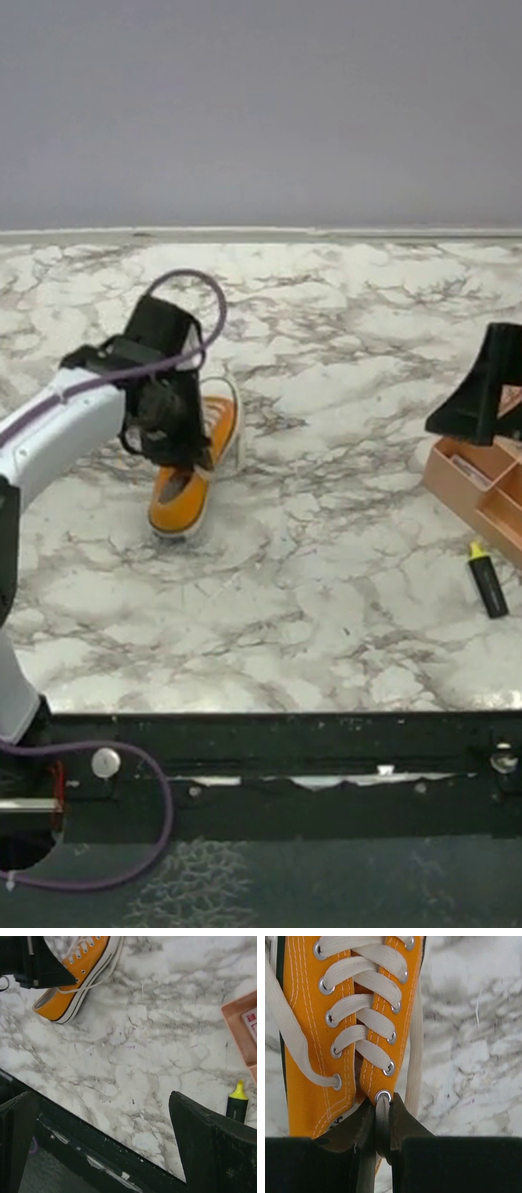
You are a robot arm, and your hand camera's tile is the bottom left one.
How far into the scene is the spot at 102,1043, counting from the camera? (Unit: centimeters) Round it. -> ~49 cm
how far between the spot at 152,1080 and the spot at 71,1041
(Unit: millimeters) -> ~211 mm
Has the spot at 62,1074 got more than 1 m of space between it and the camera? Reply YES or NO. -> NO
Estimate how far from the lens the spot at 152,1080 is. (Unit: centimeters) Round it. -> ~44 cm
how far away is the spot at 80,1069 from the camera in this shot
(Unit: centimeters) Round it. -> ~52 cm
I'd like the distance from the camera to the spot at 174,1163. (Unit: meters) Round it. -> ~0.43 m
